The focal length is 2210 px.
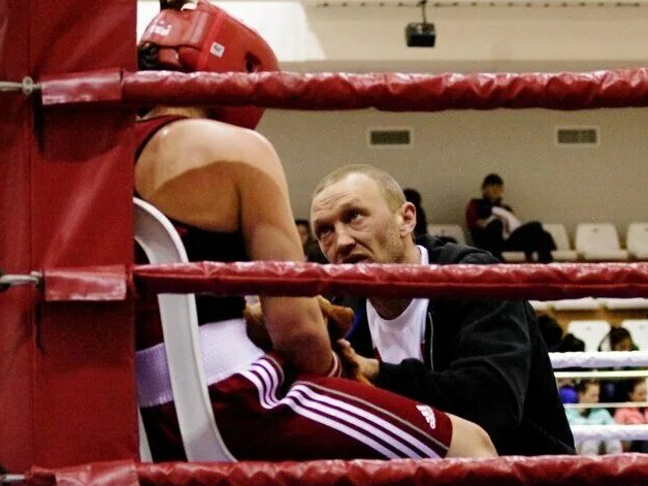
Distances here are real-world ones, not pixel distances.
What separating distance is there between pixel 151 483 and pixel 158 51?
2.91 ft

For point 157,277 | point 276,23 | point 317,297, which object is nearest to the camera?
point 157,277

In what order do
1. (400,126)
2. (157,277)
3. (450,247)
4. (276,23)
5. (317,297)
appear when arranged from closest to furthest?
(157,277) < (317,297) < (450,247) < (276,23) < (400,126)

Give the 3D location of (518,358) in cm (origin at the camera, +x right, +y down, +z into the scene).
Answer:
(32, 19, 359)

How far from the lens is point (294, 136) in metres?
18.7

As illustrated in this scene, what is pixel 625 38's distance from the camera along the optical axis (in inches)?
653

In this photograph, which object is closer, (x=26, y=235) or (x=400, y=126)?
(x=26, y=235)

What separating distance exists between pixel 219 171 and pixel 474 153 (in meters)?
16.4

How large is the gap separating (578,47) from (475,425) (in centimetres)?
1361

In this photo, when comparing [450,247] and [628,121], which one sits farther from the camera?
[628,121]

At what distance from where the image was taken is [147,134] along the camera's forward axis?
9.54 ft

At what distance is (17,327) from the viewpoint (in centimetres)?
254

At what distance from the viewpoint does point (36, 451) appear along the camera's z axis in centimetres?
252

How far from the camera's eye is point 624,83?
2.66 m

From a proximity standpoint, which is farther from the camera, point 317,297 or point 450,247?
point 450,247

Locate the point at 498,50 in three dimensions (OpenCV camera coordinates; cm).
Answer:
(130, -143, 1636)

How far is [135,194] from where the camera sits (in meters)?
2.89

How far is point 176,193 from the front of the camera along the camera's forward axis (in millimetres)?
2863

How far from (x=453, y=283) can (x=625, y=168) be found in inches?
676

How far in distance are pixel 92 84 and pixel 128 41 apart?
4.6 inches

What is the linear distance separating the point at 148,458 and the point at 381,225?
3.40 feet

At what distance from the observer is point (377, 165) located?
60.3 ft

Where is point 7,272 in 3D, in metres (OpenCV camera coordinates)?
(-0.36, 0.03, 2.55)
